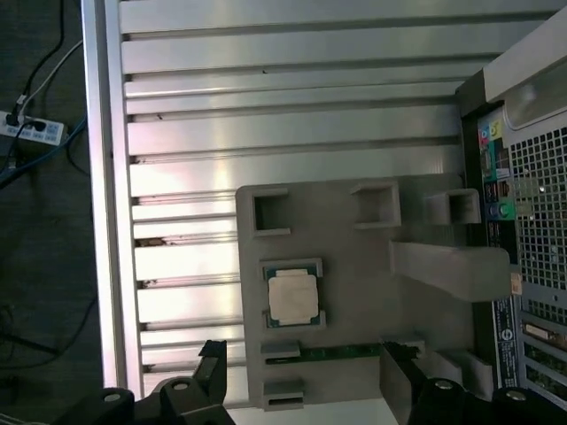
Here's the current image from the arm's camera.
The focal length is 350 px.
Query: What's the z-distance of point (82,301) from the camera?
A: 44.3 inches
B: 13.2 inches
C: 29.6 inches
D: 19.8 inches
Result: A: 44.3 inches
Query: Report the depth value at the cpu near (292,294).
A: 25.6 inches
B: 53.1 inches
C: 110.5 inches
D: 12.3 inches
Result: D: 12.3 inches
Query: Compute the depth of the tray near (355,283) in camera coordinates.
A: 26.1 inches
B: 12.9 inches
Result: B: 12.9 inches
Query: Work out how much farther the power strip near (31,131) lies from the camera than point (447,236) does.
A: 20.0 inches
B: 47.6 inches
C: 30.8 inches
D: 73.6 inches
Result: C: 30.8 inches
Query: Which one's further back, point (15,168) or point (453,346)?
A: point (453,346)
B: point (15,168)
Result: B: point (15,168)
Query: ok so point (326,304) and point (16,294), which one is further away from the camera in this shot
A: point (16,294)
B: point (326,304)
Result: A: point (16,294)
